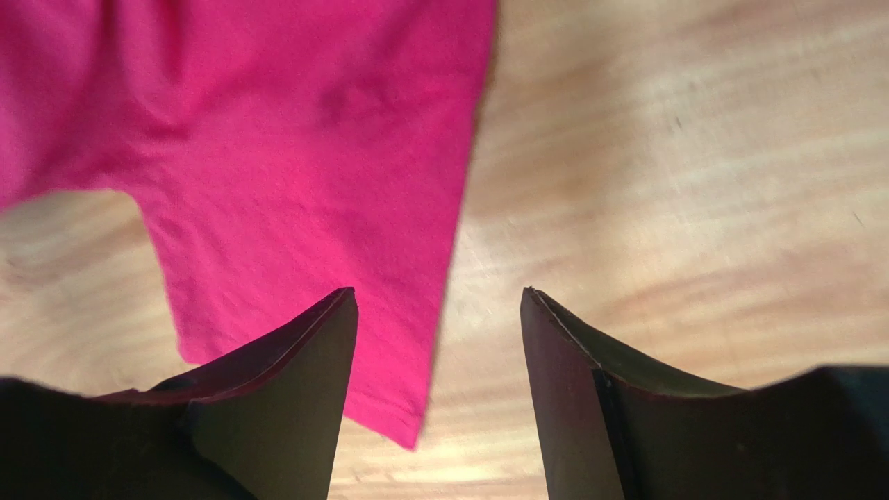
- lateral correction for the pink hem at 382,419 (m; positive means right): -0.032
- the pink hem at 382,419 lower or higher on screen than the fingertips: lower
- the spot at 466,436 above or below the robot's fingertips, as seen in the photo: below
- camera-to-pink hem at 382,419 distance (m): 0.255
